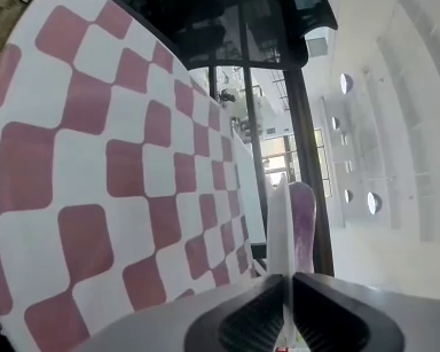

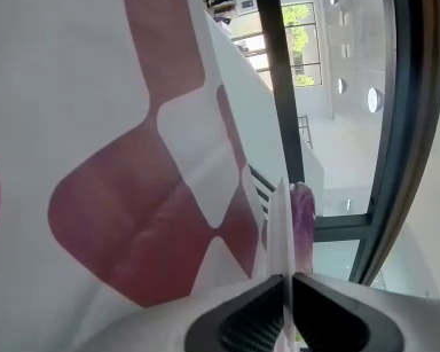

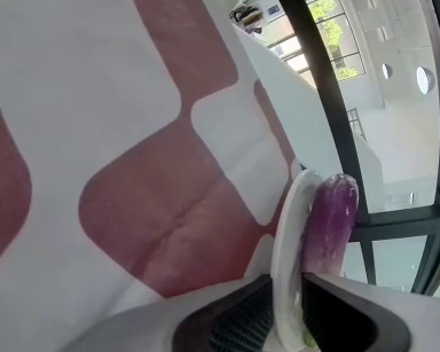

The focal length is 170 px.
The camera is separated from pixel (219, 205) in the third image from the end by 50.0 centimetres.
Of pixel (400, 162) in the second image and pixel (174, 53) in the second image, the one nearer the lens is pixel (174, 53) in the second image.
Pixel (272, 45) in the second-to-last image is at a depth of 21.5 centimetres.
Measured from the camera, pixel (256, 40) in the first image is 55.3 centimetres away.
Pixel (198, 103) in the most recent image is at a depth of 9.4 centimetres.
